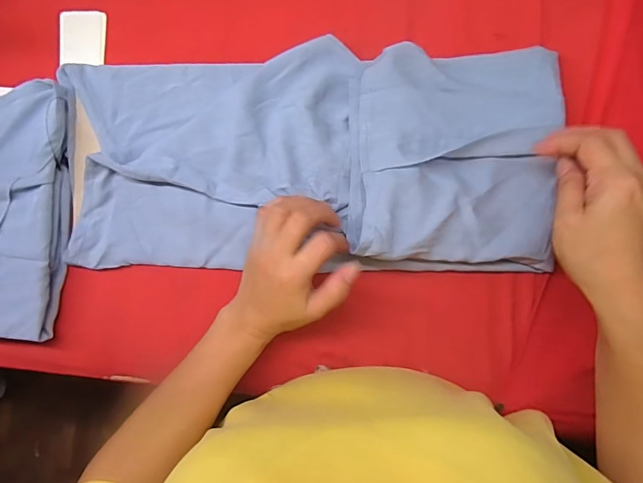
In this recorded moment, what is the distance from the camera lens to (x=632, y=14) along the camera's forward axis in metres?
0.401

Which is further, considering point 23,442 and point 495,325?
point 23,442

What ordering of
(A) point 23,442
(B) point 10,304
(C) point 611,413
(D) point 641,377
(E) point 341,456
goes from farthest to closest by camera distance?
(A) point 23,442 > (B) point 10,304 > (C) point 611,413 > (D) point 641,377 > (E) point 341,456

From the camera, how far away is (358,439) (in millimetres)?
243

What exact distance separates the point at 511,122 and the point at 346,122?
14.6 centimetres

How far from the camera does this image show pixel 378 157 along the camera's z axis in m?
0.377

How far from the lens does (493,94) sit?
15.27 inches

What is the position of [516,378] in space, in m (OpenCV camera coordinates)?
(0.184, 0.131, 0.403)

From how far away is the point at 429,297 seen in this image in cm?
40.9

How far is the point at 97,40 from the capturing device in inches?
16.69

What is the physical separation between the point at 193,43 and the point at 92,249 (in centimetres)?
24.0

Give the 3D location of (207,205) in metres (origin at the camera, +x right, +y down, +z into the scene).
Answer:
(-0.113, -0.035, 0.402)

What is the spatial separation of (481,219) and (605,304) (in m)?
0.118

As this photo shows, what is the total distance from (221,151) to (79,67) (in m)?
0.177

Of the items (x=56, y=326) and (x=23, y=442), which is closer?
(x=56, y=326)

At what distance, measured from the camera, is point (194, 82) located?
1.354 ft

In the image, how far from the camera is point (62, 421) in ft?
4.551

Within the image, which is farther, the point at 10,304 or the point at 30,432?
the point at 30,432

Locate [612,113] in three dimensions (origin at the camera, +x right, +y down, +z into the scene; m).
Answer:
(0.267, -0.117, 0.405)

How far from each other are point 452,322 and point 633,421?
0.489 ft

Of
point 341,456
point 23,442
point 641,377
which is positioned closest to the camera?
point 341,456

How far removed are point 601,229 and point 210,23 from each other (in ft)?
1.325

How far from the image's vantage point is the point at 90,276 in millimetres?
415
